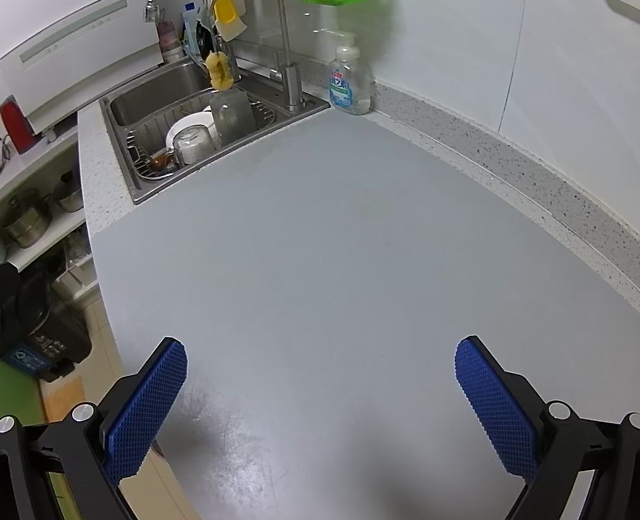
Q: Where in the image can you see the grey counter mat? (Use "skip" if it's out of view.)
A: (x=345, y=263)
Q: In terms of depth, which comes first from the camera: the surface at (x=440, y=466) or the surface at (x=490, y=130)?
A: the surface at (x=440, y=466)
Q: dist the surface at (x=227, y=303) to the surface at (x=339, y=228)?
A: 156 millimetres
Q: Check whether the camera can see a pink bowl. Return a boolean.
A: false
